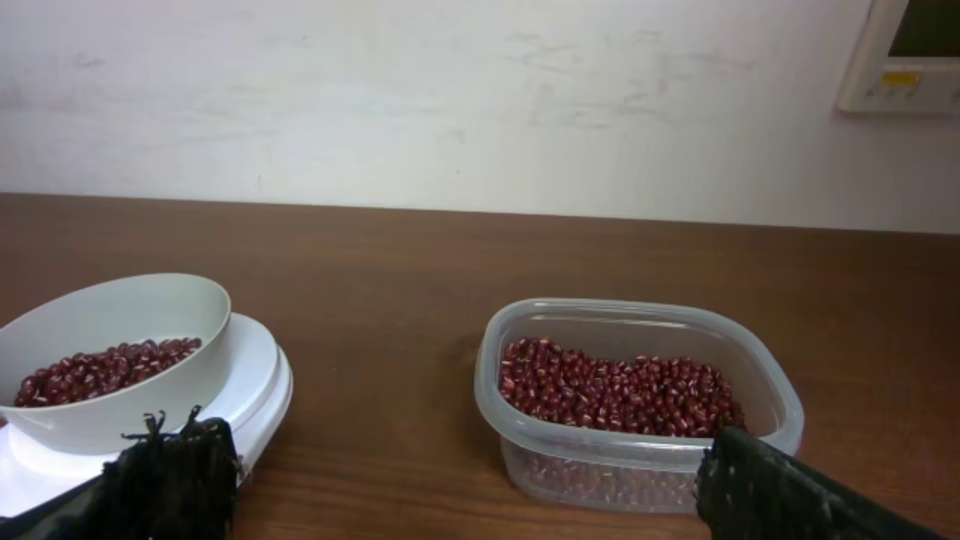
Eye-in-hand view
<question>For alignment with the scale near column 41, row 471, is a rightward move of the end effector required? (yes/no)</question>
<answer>No</answer>
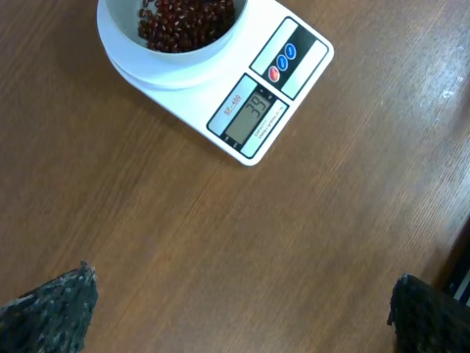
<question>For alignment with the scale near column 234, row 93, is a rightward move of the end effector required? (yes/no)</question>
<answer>No</answer>
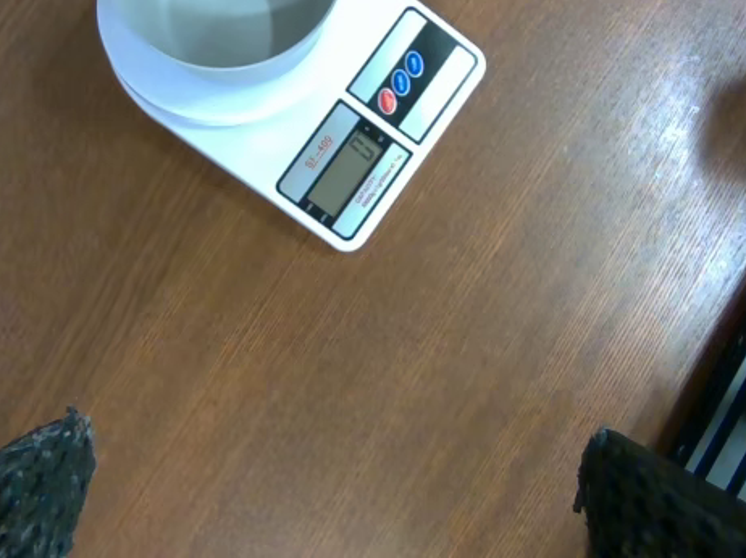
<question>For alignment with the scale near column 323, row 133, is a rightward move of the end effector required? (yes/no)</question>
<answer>No</answer>
